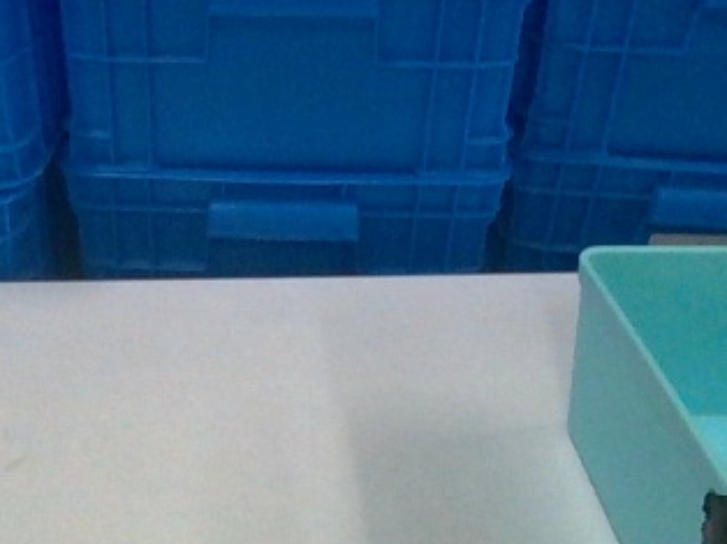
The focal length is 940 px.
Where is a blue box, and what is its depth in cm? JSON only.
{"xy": [151, 223], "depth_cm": 66.4}
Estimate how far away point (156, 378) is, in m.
0.53
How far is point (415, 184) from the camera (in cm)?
63.9
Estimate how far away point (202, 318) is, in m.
0.58
